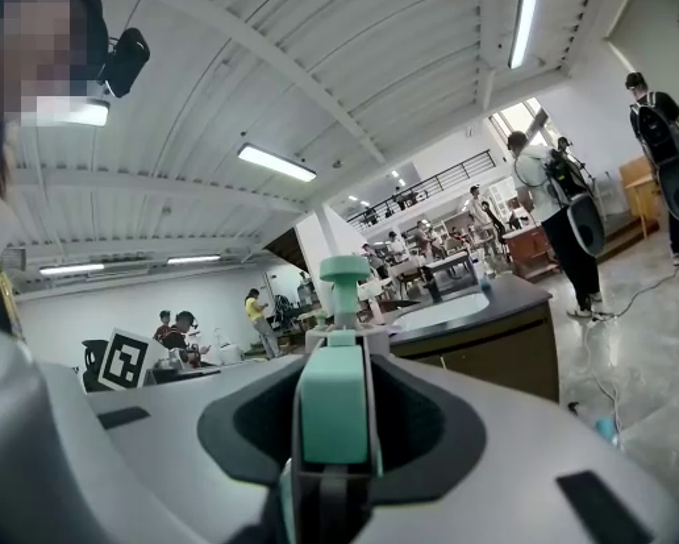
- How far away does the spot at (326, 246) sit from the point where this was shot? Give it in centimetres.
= 478
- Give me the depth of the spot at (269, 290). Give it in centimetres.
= 584
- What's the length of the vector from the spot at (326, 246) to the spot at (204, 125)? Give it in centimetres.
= 360
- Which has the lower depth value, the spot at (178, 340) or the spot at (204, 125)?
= spot at (204, 125)
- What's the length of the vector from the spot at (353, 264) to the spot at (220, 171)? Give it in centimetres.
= 289
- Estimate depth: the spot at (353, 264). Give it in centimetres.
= 13
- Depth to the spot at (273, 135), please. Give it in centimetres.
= 195
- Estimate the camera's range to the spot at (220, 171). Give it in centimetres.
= 218
